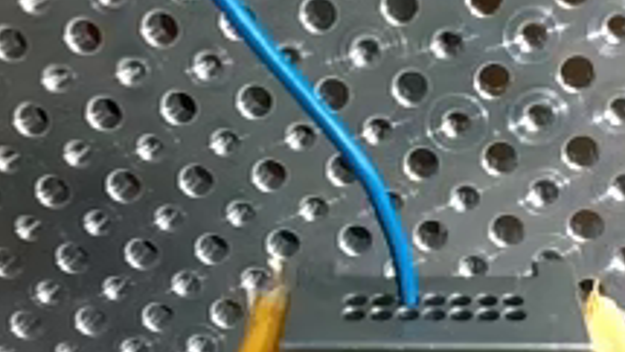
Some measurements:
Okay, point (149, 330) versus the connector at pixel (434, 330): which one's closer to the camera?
the connector at pixel (434, 330)
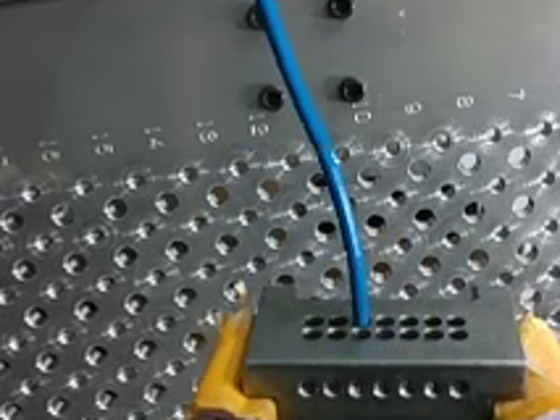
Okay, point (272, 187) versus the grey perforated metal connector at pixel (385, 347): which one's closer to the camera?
the grey perforated metal connector at pixel (385, 347)
